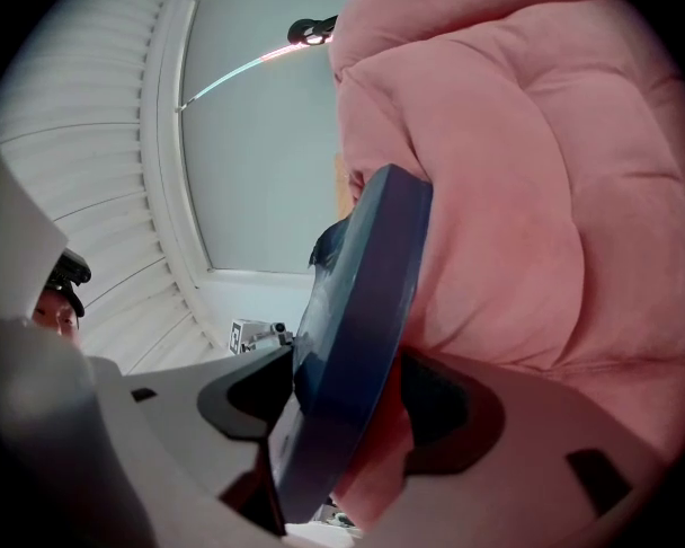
**Question:** Estimate depth: the point at (197, 185). Roughly is fine.
**Answer:** ~1.26m

**Question:** In this picture, how far from the camera is the blue cover near (356, 339)? Roughly is fine.
**Answer:** ~0.09m

**Question:** Could you check which is nearer to the camera, the point at (286, 155) or the point at (356, 371)?
**Answer:** the point at (356, 371)

**Question:** When you look at this photo, can you tell me which of the two, the point at (268, 319) or the point at (366, 288), is positioned farther away from the camera that took it?
**Answer:** the point at (268, 319)

**Question:** Distance of the point at (286, 155) relative to the blue cover near (356, 339)? Roughly is fine.
**Answer:** ~1.26m

**Question:** How long would a straight line from the point at (268, 319) to the point at (318, 139) be? Roughly is fine.
**Answer:** ~1.62m

**Question:** Please identify which of the point at (236, 311) and the point at (318, 139) is nearest the camera.
**Answer:** the point at (318, 139)

**Question:** how far is it the point at (236, 311) to the point at (356, 371)
Roughly is fine.
**Answer:** ~2.06m

